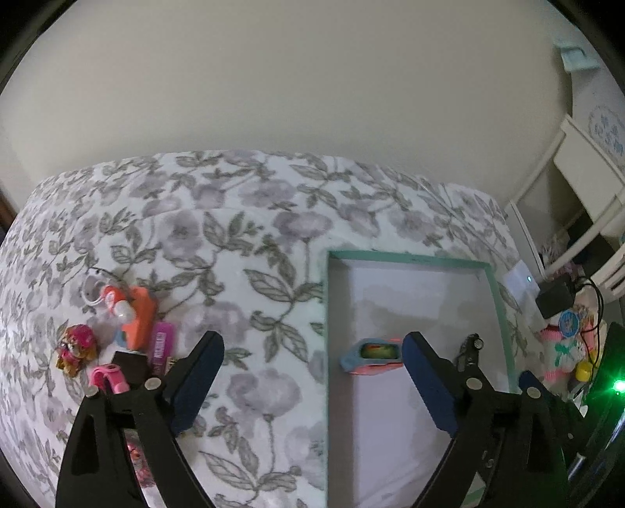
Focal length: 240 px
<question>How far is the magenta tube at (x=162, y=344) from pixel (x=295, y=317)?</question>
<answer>14.2 cm</answer>
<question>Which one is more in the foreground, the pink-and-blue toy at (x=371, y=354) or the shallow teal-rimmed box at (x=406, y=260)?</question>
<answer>The pink-and-blue toy</answer>
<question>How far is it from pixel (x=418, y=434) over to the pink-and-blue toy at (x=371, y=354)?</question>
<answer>12.7 cm</answer>
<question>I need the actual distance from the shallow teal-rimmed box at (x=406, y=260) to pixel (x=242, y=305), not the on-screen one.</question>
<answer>19.0 cm</answer>
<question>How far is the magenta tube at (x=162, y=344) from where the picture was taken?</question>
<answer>19.9 cm</answer>
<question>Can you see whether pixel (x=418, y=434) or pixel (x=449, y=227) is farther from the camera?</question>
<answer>Pixel (x=449, y=227)</answer>
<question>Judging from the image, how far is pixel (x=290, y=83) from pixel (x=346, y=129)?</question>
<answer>12.3 cm</answer>
